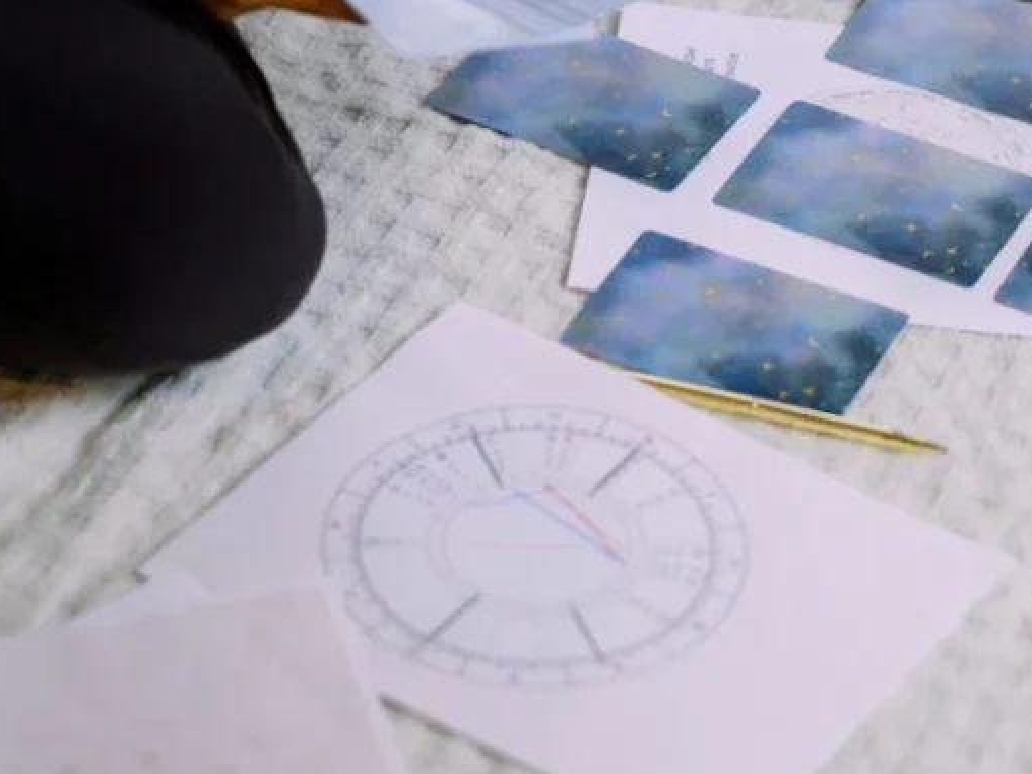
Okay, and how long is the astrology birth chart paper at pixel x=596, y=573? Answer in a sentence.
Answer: Along its longest axis, the astrology birth chart paper at pixel x=596, y=573 measures 0.26 metres.
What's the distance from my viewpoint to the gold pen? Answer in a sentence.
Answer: From the lens, the gold pen is about 1.51 metres away.
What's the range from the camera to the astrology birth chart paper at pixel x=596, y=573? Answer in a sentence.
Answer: The astrology birth chart paper at pixel x=596, y=573 is at a depth of 1.45 metres.
